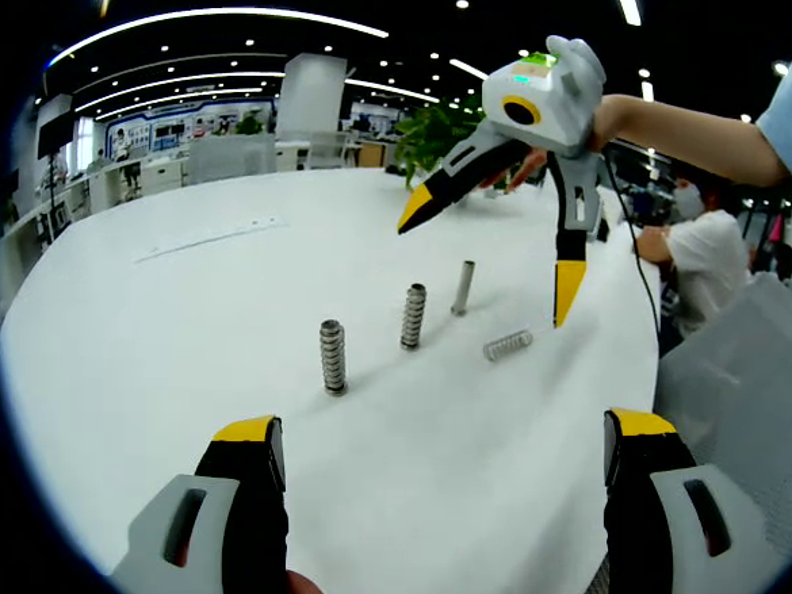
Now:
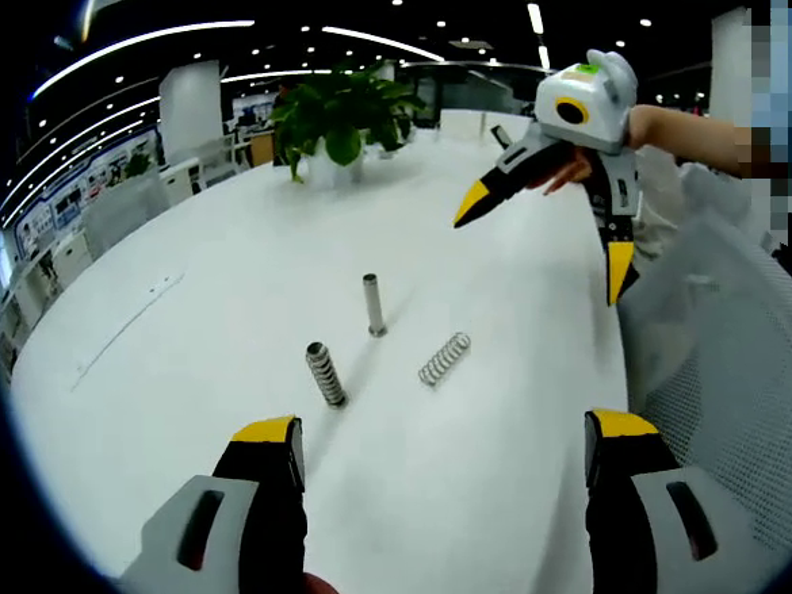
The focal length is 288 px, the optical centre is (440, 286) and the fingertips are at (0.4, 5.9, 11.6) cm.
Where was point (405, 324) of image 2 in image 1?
[482, 315]
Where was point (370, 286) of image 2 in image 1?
[467, 269]
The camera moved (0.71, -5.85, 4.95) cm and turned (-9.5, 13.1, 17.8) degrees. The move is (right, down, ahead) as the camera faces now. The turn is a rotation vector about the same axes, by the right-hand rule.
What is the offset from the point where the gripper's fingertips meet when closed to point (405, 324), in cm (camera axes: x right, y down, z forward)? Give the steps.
In image 1: (482, 315)
Lens distortion: small
With the camera's turn undone = (482, 315) rotated by (9.5, -13.1, -17.8) degrees = (416, 264)
Shift in y = 264 - 324 = -60 px
Pixels from centre = 264 - 286 = -22 px
Depth = (focal length · move down - pixels from centre · move ahead) / shift = (288 · (-5.85) - (-22) · 4.95) / (-60) = (-1684.8 - (-108.9)) / (-60) = -1575.9 / (-60) = 26.3 cm
Right of the camera = (x - centre x) · depth / focal length = (405 - 440) · 26.3 / 288 = -3.2 cm
Down from the camera = (y - centre y) · depth / focal length = (324 - 286) · 26.3 / 288 = 3.5 cm
From the fingertips = (right, down, depth) - fingertips = (-3.2, 3.5, 26.3) - (0.4, 5.9, 11.6) = (-3.6, -2.4, 14.7) cm
Between the fingers? no
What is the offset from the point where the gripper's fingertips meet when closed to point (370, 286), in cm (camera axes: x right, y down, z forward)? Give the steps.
In image 1: (467, 269)
Lens distortion: small
With the camera's turn undone = (467, 269) rotated by (9.5, -13.1, -17.8) degrees = (387, 223)
Shift in y = 223 - 286 = -63 px
Pixels from centre = 223 - 286 = -63 px
Depth = (focal length · move down - pixels from centre · move ahead) / shift = (288 · (-5.85) - (-63) · 4.95) / (-63) = (-1684.8 - (-311.85)) / (-63) = -1372.95 / (-63) = 21.8 cm
Right of the camera = (x - centre x) · depth / focal length = (370 - 440) · 21.8 / 288 = -5.3 cm
Down from the camera = (y - centre y) · depth / focal length = (286 - 286) · 21.8 / 288 = 0.0 cm
From the fingertips = (right, down, depth) - fingertips = (-5.3, 0.0, 21.8) - (0.4, 5.9, 11.6) = (-5.7, -5.9, 10.2) cm
Between the fingers? no
